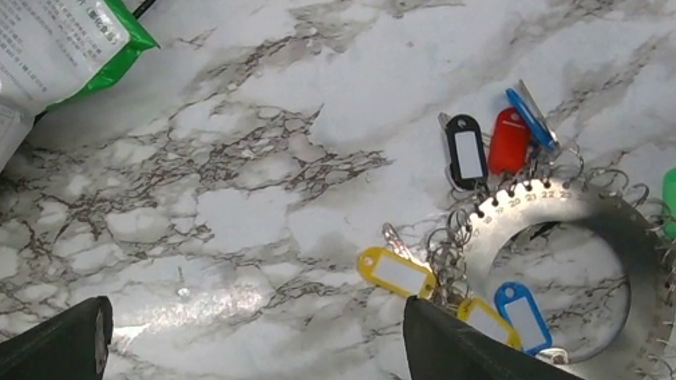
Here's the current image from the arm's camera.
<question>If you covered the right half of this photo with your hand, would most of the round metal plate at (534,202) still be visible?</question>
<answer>no</answer>
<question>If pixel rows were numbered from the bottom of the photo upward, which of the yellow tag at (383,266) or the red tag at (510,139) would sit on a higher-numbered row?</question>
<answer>the red tag</answer>
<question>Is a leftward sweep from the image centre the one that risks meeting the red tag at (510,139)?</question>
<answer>no</answer>
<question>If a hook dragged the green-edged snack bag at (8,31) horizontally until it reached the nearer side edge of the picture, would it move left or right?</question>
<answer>left</answer>
